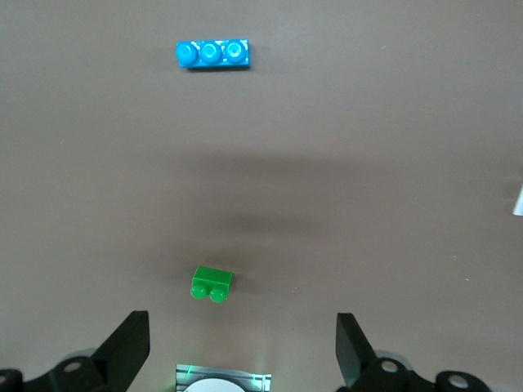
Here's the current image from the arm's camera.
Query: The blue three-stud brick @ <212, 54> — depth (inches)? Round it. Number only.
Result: 16
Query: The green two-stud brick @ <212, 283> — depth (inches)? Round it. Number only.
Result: 21
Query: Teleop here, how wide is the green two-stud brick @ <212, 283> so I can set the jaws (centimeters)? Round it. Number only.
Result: 6
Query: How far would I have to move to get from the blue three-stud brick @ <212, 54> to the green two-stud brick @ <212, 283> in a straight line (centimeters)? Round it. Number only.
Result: 35
